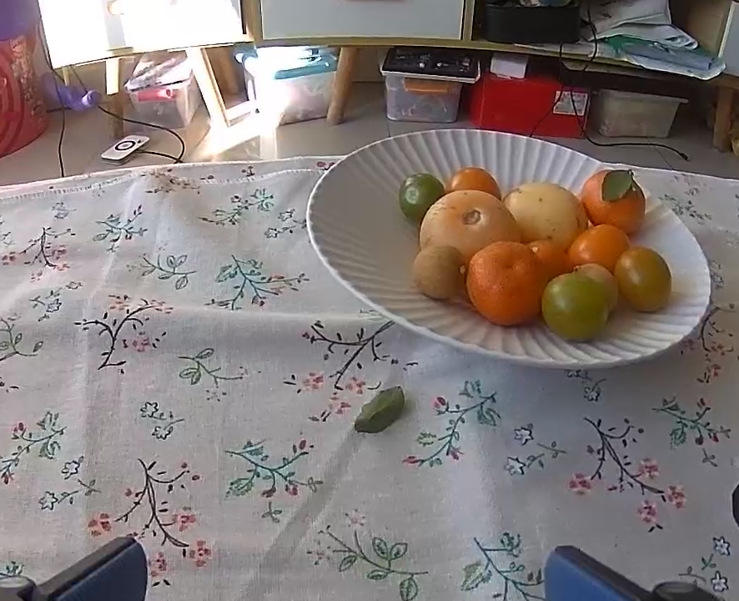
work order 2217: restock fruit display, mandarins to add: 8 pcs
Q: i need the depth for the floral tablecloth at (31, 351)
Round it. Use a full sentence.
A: Measured from the camera, the floral tablecloth at (31, 351) is 29 cm away.
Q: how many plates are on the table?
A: there's one plate on the table.
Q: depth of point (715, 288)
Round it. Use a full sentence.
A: The distance from the camera to point (715, 288) is 35 cm.
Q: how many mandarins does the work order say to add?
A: 8 pcs
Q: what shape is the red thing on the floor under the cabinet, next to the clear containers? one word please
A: rectangular
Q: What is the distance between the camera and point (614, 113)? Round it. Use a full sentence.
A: From where the picture was taken, point (614, 113) is about 120 cm away.
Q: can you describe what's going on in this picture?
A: a white ridged plate piled with orange, green and pale yellowish fruit sits on a table covered with a flower-patterned cloth, and a small green leaf-like thing lies on the cloth nearby. behind it, plastic containers and a red box are stored on the floor under some furniture with wooden legs. two dark blue gripper tips show at the bottom edge.
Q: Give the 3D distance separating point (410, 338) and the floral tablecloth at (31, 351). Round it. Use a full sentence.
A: The Euclidean distance from point (410, 338) to the floral tablecloth at (31, 351) measures 20 cm.
